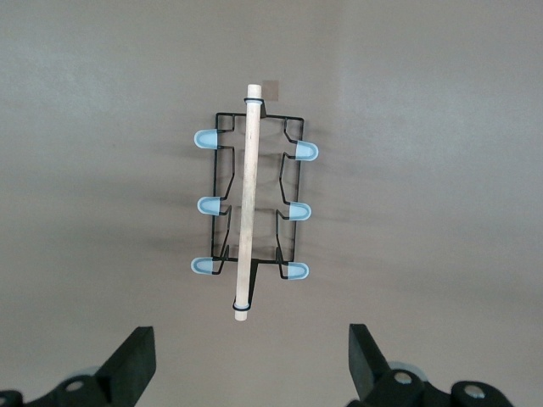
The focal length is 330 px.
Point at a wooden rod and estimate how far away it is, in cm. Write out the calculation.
Pixel: (248, 198)
Edges: (241, 321), (254, 84)
Apparent span = sqrt((254 - 241)^2 + (321 - 84)^2) = 237 px
True span: about 25.3 cm
Distance from the camera = focal length * true span / apparent span = 330 * 25.3 / 237 = 35.2 cm
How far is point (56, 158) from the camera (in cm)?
50.6
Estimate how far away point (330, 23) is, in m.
0.470
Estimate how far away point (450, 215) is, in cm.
51.7
